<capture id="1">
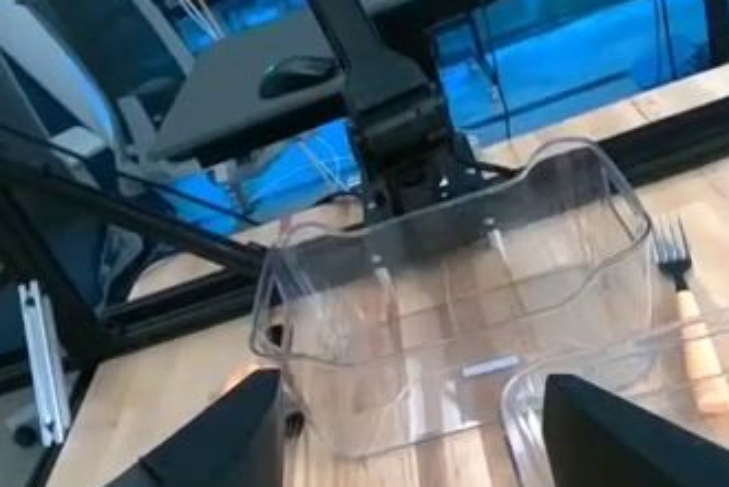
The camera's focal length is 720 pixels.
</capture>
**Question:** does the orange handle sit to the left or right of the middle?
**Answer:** right

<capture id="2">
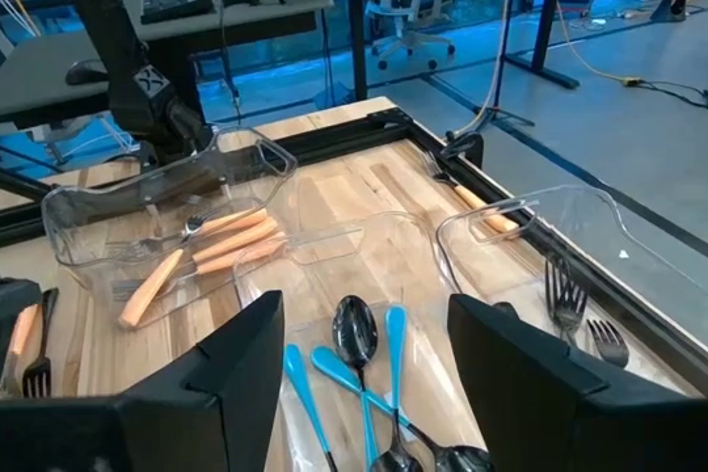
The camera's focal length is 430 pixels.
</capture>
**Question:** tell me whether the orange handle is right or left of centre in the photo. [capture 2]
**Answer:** left

